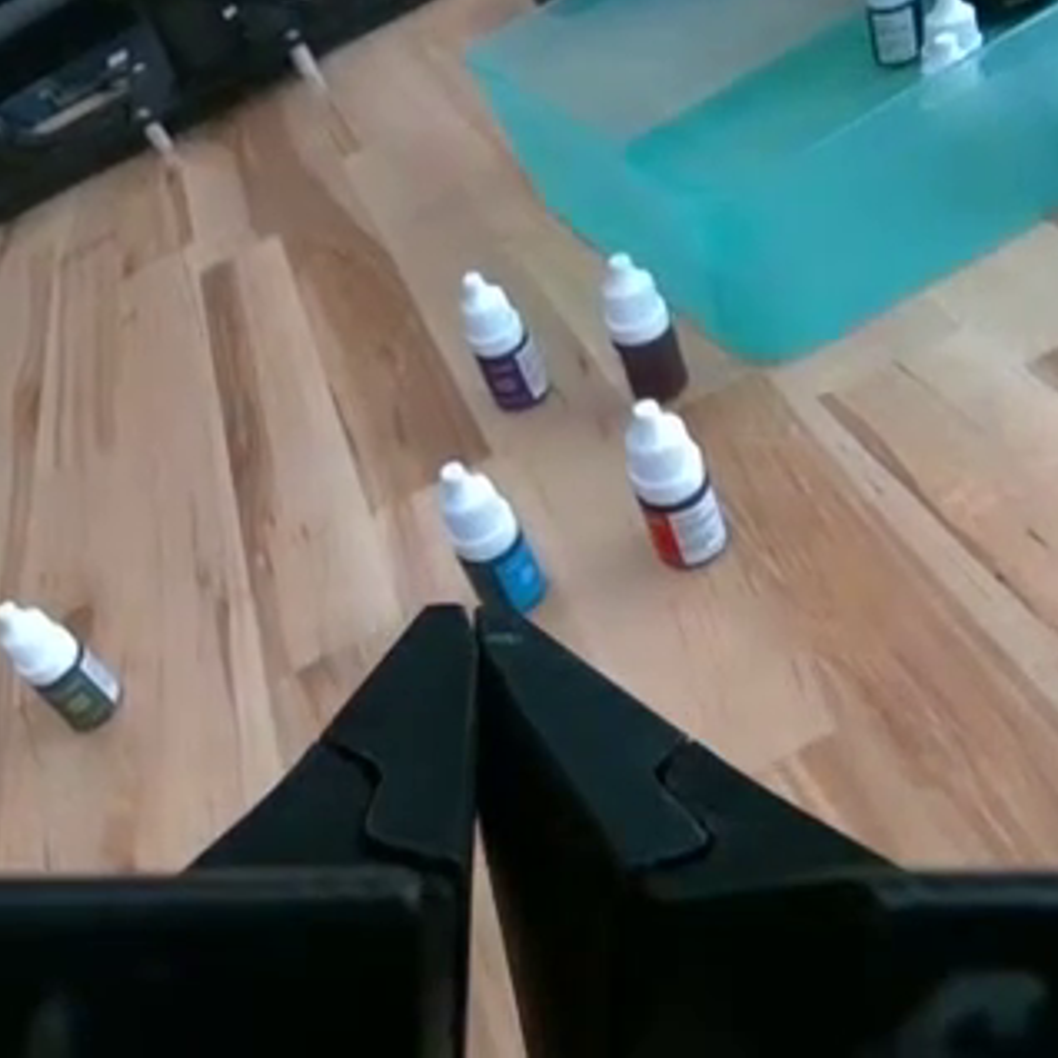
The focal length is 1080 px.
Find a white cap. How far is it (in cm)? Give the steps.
Location: (637, 314)
Edges: (609, 262), (649, 342)
Apparent size = √((649 - 609)² + (342 - 262)²) = 89 px
Real size ≈ 2.6 cm
Depth = focal length · real size / apparent size = 1080 · 2.6 / 89 = 31.6 cm
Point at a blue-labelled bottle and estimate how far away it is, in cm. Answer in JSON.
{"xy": [487, 540], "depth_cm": 27.4}
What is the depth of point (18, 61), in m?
0.931
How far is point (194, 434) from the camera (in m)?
0.429
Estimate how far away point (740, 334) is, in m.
0.320
